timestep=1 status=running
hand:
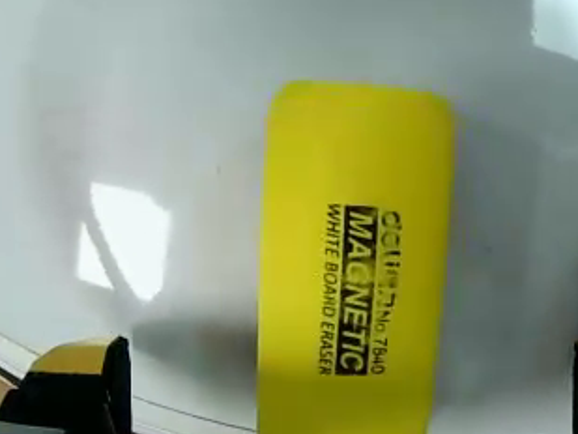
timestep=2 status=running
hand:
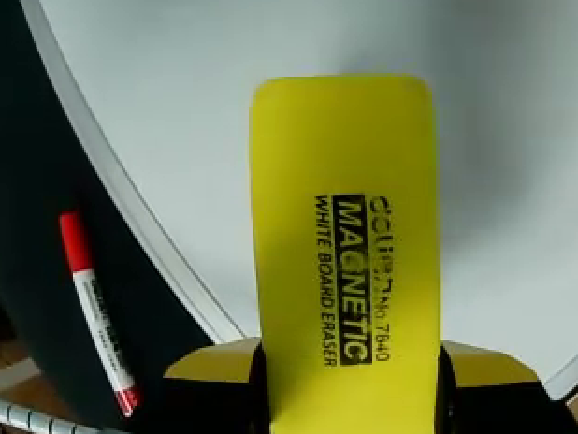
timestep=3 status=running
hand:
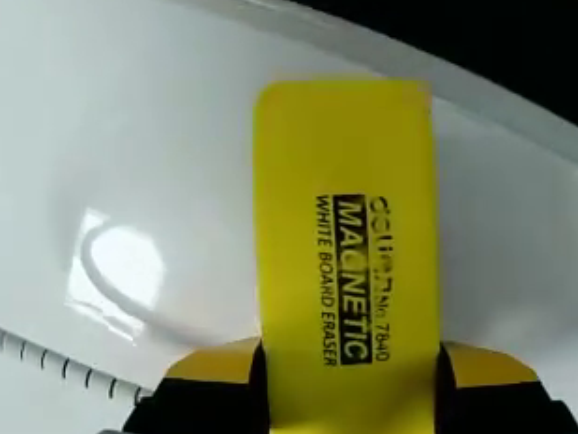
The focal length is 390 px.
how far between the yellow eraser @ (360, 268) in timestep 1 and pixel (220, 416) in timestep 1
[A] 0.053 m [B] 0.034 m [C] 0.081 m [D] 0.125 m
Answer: C
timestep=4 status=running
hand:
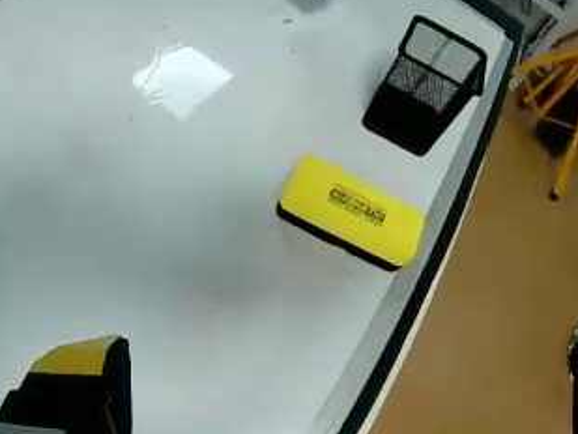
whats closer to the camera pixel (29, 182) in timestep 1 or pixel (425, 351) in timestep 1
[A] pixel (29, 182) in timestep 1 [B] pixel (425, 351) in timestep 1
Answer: B
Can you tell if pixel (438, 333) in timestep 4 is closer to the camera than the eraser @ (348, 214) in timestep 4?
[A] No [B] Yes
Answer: A
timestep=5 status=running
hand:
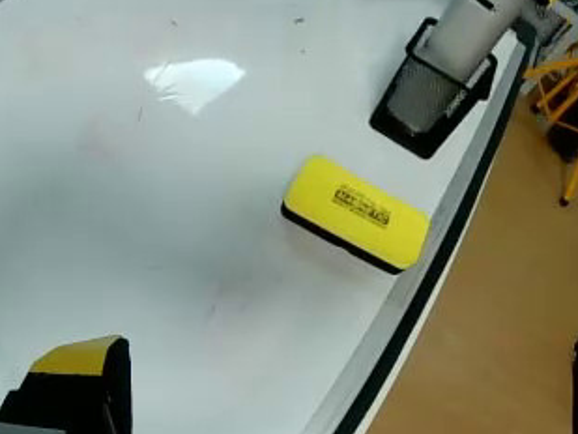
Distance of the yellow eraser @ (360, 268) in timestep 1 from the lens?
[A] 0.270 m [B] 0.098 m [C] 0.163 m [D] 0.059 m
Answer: B
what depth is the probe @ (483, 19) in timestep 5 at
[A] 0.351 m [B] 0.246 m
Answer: B
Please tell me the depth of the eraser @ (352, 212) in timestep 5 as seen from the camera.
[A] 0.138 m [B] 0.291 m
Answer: B
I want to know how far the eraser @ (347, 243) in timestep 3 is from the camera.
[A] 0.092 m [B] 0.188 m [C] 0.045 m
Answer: A
